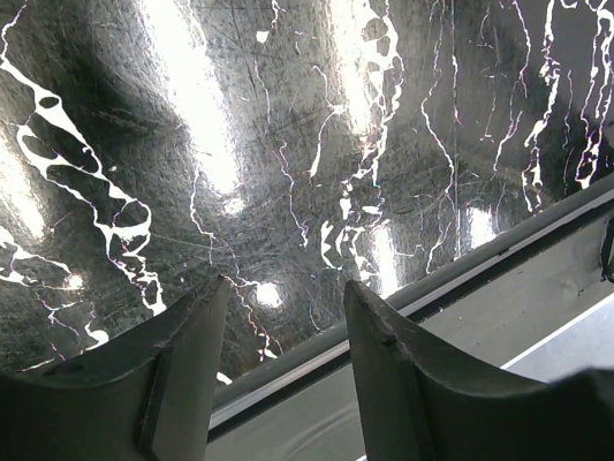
Q: Report the depth value at point (414, 220). Report lengths in mm. Answer in JSON.
A: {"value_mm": 308}
Q: how far is point (248, 150) from point (396, 452) in real life
Report lengths in mm. Answer in JSON.
A: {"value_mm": 174}
Q: Determine the distance from point (127, 90) to point (272, 383). Report lengths in mm. Answer in JSON.
A: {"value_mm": 218}
Q: How far off is point (166, 349) from point (414, 220) (mm)? Answer in JSON.
A: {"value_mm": 246}
Q: Tell me the distance between the camera and point (248, 150). Report lengths in mm. Answer in JSON.
A: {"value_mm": 229}
Q: Estimate how far from the lens point (54, 161) is. Report lengths in mm. Answer in JSON.
A: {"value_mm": 189}
Q: Would point (127, 90) be farther from the viewpoint than point (396, 452)? Answer in JSON.
A: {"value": true}
Q: So how far away from us is point (166, 349) in this picture (mm)? Answer in JSON.
A: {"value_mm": 84}
